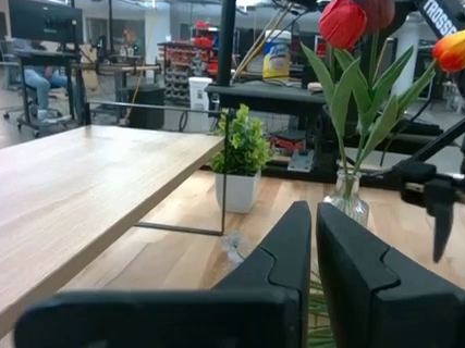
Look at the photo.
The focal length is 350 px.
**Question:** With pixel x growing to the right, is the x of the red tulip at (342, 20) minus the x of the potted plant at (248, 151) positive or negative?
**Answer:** positive

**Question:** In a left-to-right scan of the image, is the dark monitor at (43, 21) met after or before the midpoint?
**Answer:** before

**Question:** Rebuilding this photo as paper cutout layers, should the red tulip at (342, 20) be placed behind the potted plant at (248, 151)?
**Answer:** no

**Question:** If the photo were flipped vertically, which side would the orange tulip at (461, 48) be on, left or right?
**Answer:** right

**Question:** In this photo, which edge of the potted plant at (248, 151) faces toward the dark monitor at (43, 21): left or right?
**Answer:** left

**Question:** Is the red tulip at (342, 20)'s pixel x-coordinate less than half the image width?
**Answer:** no

